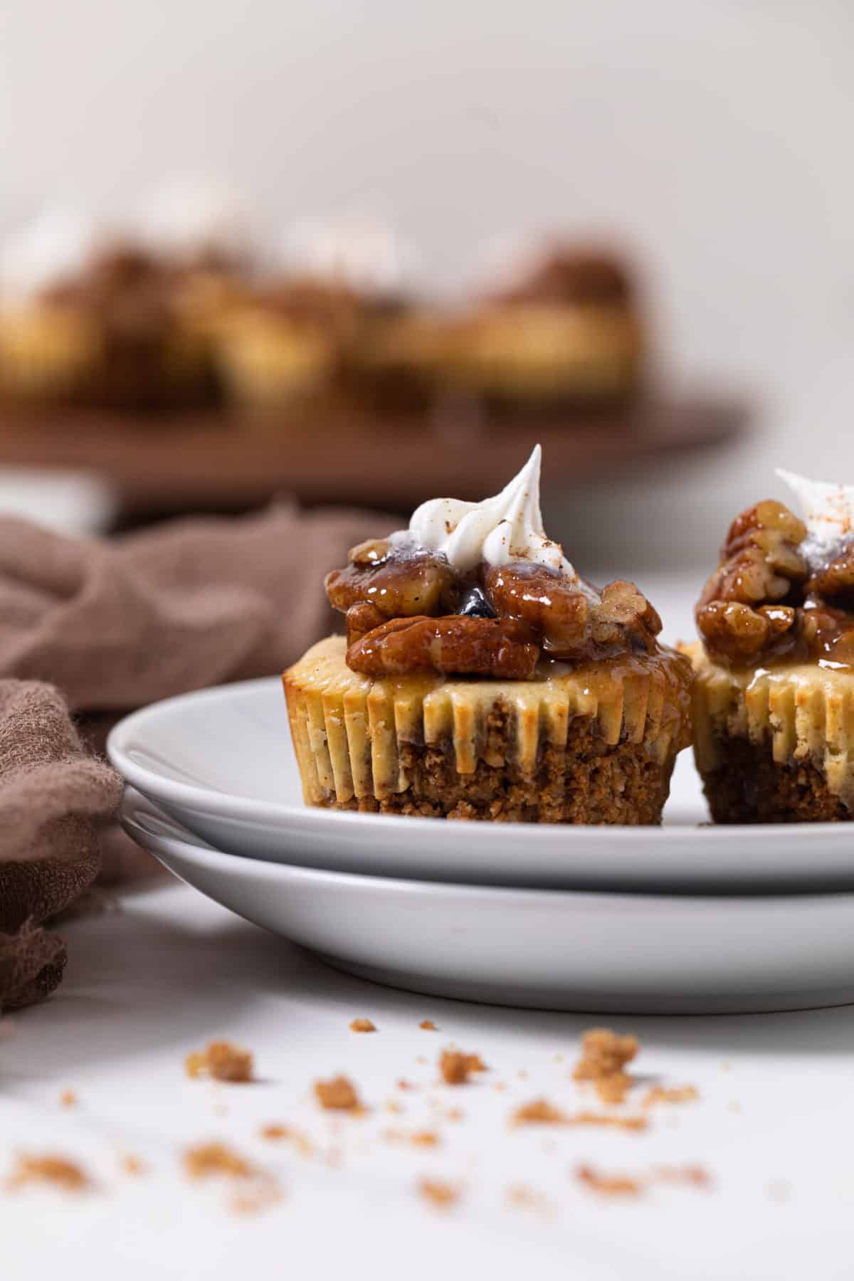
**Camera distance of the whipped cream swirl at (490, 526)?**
Roughly 41.3 centimeters

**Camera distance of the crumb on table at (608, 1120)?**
Roughly 34.0 centimeters

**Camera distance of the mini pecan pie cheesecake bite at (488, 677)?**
Roughly 39.7 centimeters

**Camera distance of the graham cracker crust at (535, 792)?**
Roughly 40.0 centimeters

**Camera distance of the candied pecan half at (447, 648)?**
Roughly 39.3 centimeters

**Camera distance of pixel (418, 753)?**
Roughly 40.0 centimeters

